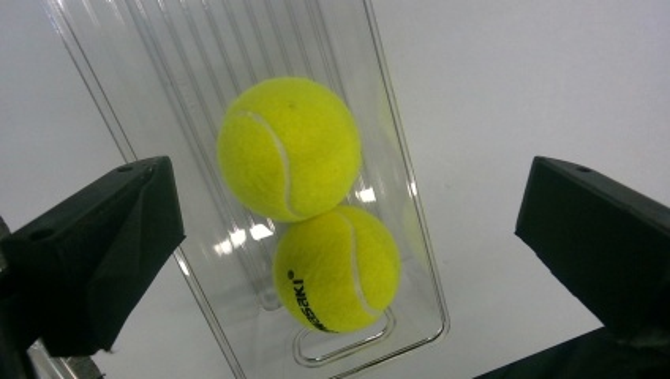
Operator: Can I get the width of the tennis ball at (289,141)?
Robot: ~0.060 m
Operator: How far into the scene is the tennis ball at (289,141), counting from the camera?
Robot: ~0.135 m
